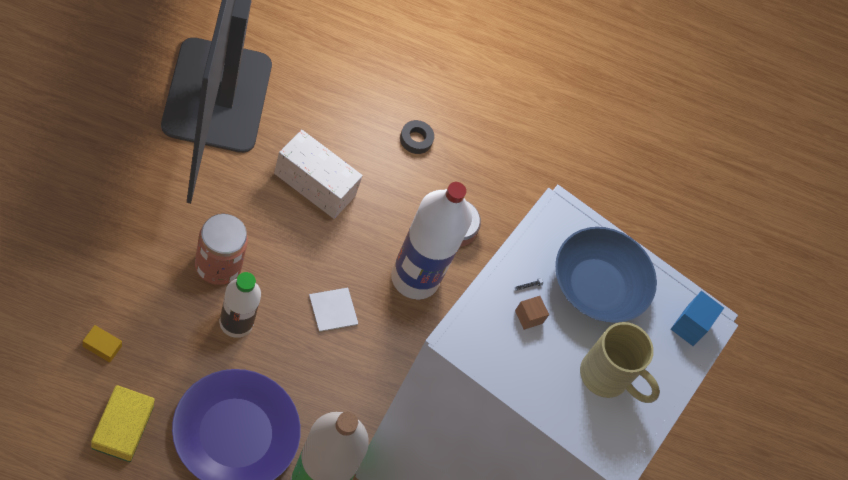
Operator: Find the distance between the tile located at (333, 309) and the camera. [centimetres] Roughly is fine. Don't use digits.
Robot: Two hundred thirty-three centimetres.
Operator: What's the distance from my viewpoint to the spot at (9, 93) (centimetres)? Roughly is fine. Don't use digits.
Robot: Two hundred thirty-nine centimetres.
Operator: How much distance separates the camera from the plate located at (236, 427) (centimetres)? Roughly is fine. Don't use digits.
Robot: Two hundred twenty centimetres.
